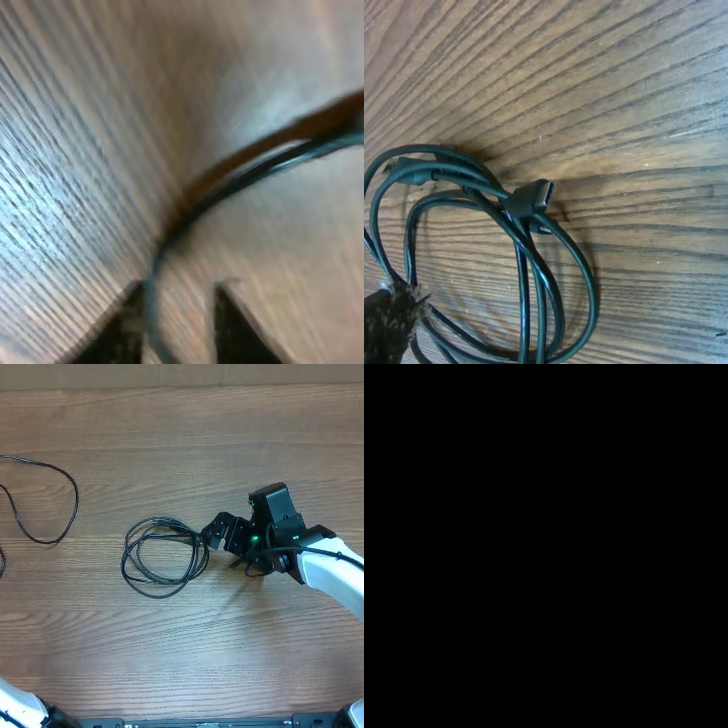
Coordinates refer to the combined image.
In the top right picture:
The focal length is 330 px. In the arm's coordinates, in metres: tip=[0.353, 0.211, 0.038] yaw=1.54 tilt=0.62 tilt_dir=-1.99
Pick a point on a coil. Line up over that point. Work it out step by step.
Coil: pixel (453, 173)
Going straight down, the gripper lands at: (645, 246)
Gap right in the picture ~ -0.104 m
Gap up in the picture ~ 0.022 m
Picture right, in the arm's axes = (cos(yaw), sin(yaw)) = (cos(1.54), sin(1.54)) = (0.031, 1.000)
Picture up, in the arm's axes = (-sin(yaw), cos(yaw)) = (-1.000, 0.031)
Move = gap right * picture right + gap up * picture up = -0.104 * (0.031, 1.000) + 0.022 * (-1.000, 0.031) = (-0.025, -0.103) m
Target = tip + move = (0.353, 0.211) + (-0.025, -0.103) = (0.328, 0.108) m
Distance to move = sqrt((-0.025)**2 + (-0.103)**2) = 0.106 m
Lined up to begin with (within 0.02 m)? 0.106 >= 0.02, so no
